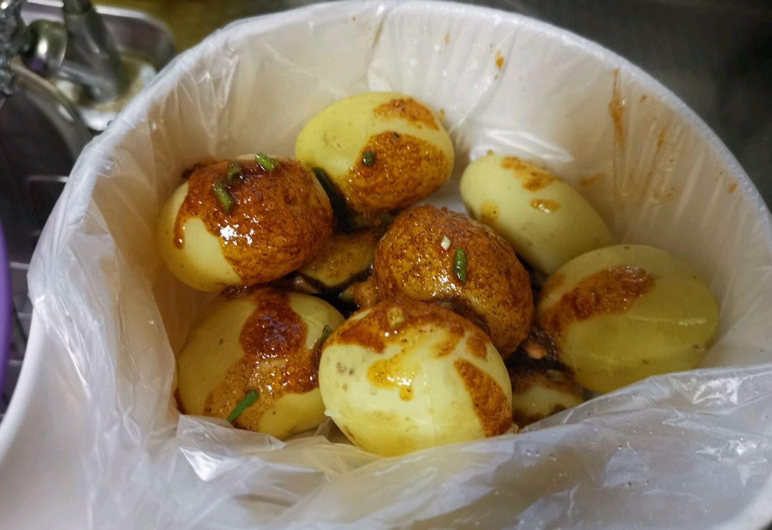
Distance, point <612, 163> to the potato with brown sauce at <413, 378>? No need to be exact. 0.15 meters
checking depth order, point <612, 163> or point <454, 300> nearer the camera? point <454, 300>
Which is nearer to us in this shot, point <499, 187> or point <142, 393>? point <142, 393>
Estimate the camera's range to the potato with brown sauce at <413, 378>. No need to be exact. 0.24 meters
